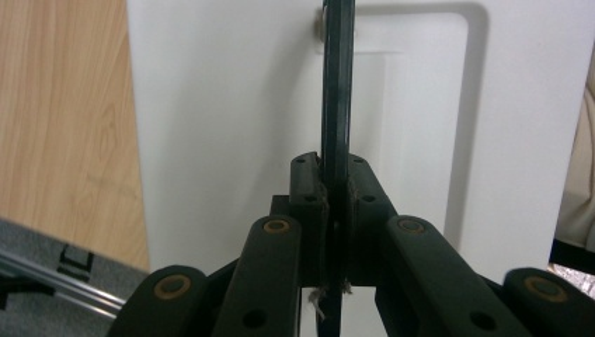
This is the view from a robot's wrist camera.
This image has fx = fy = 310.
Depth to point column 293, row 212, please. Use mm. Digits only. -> 80
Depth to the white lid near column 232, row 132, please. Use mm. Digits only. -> 186
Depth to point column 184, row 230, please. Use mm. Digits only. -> 202
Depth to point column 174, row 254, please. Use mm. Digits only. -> 207
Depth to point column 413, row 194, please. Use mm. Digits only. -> 196
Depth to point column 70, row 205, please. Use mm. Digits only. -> 338
